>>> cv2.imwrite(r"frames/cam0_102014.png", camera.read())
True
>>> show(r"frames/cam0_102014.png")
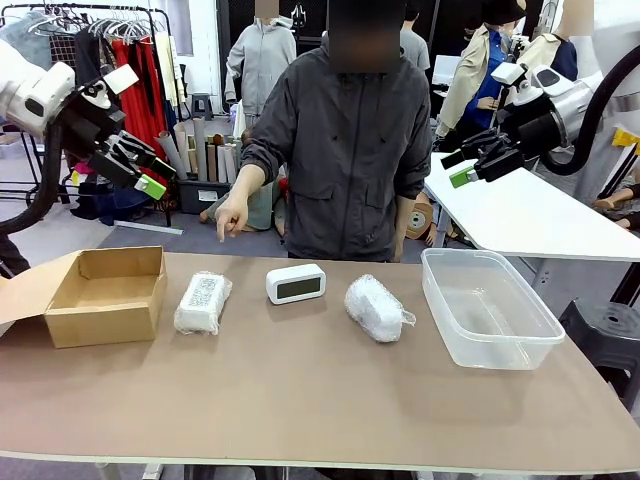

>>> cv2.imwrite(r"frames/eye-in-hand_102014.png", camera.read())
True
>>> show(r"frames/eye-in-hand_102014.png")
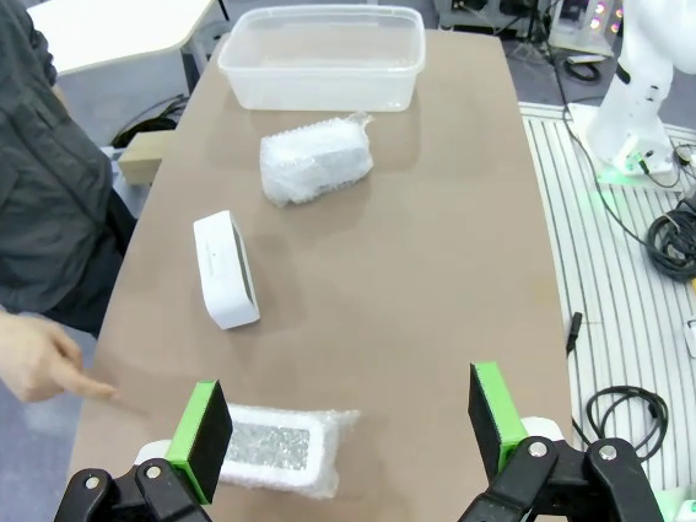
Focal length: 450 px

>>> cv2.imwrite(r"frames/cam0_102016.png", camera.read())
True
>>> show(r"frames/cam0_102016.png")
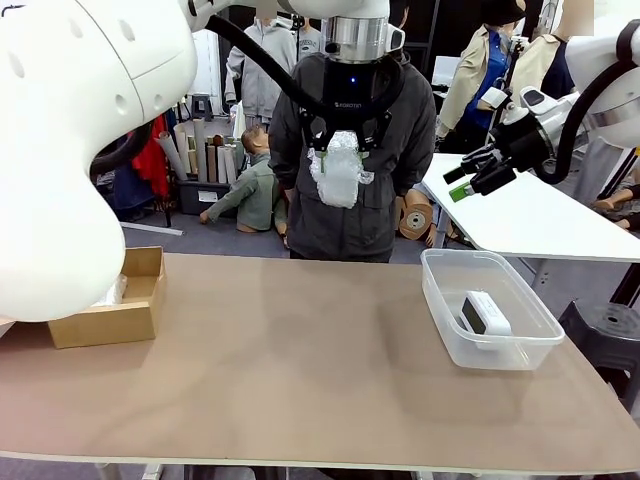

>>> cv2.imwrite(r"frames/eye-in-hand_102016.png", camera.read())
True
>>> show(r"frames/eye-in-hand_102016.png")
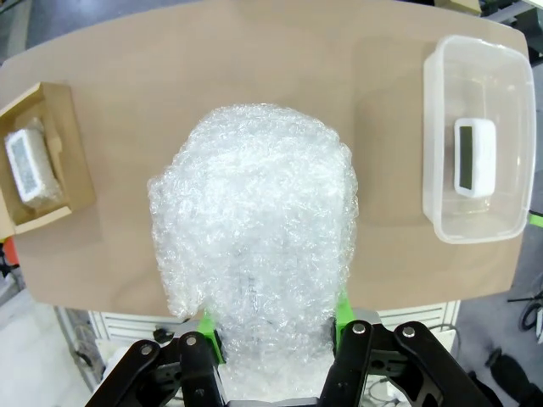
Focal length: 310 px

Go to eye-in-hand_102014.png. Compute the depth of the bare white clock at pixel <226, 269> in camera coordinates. about 491 millimetres
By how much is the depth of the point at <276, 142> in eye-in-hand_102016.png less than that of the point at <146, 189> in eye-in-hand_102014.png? 1597 millimetres
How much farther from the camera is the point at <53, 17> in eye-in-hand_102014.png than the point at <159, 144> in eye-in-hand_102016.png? 570 millimetres
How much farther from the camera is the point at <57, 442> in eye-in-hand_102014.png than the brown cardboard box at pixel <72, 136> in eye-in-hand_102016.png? 833 millimetres
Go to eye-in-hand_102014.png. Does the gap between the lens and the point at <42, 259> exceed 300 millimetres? yes
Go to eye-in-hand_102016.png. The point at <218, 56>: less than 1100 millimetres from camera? yes
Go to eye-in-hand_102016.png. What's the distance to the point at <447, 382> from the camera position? about 71 millimetres
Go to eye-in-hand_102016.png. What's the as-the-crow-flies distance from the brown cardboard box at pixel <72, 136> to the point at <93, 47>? about 176 millimetres
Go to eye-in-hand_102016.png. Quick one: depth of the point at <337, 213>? about 115 millimetres
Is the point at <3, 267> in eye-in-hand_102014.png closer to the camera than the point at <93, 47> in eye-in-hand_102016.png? no
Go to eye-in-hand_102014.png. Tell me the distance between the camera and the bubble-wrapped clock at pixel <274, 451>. about 403 millimetres
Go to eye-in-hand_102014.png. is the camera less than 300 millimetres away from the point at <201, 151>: no
